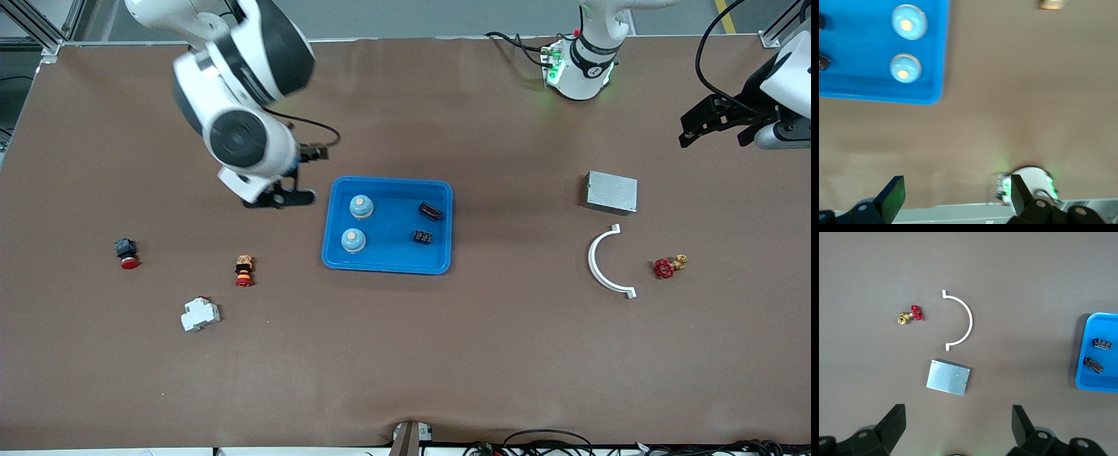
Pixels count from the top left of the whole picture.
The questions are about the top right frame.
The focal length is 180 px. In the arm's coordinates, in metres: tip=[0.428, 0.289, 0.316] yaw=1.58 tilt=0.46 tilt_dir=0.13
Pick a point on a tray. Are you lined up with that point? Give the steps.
Tray: pixel (936, 56)
Where the gripper would land: (955, 66)
Error right in the picture ≈ -0.043 m
Error up in the picture ≈ 0.026 m
Picture right, in the arm's axes = (cos(yaw), sin(yaw)) = (cos(1.58), sin(1.58)) = (-0.009, 1.000)
Picture up, in the arm's axes = (-sin(yaw), cos(yaw)) = (-1.000, -0.009)
Move = error right × picture right + error up × picture up = -0.043 × (-0.009, 1.000) + 0.026 × (-1.000, -0.009) = (-0.026, -0.043) m
Target = tip + move = (0.428, 0.289) + (-0.026, -0.043) = (0.402, 0.246) m
Distance to move = √((-0.026)² + (-0.043)²) = 0.050 m
Lined up (within 0.02 m)? 0.050 ≥ 0.02, so no
